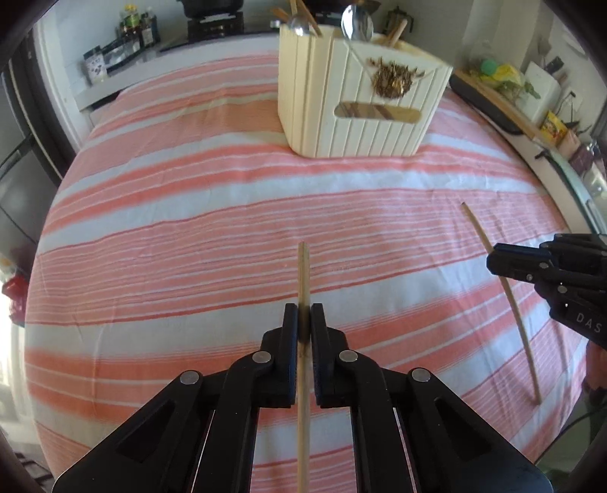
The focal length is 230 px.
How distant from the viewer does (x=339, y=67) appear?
13.8 cm

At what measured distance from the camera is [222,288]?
152 mm

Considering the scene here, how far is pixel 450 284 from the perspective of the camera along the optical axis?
6.50 inches

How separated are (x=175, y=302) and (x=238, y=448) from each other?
0.421 feet

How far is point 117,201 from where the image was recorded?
180 millimetres

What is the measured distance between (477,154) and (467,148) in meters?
0.022

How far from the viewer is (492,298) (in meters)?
0.161

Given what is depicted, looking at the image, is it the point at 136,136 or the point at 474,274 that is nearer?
the point at 474,274

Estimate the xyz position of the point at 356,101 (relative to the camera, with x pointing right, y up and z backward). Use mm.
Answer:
(47, 129, -168)

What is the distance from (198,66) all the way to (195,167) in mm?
401

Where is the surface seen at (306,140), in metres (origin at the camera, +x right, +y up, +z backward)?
(0.005, 0.105, -0.204)

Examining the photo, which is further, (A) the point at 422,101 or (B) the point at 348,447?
(A) the point at 422,101

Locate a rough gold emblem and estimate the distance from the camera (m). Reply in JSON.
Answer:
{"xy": [392, 77], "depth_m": 0.146}

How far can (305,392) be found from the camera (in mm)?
110

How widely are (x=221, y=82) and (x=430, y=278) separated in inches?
16.96

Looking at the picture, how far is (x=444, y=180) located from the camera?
9.01 inches

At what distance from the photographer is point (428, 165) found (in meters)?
0.238

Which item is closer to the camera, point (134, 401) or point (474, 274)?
point (134, 401)
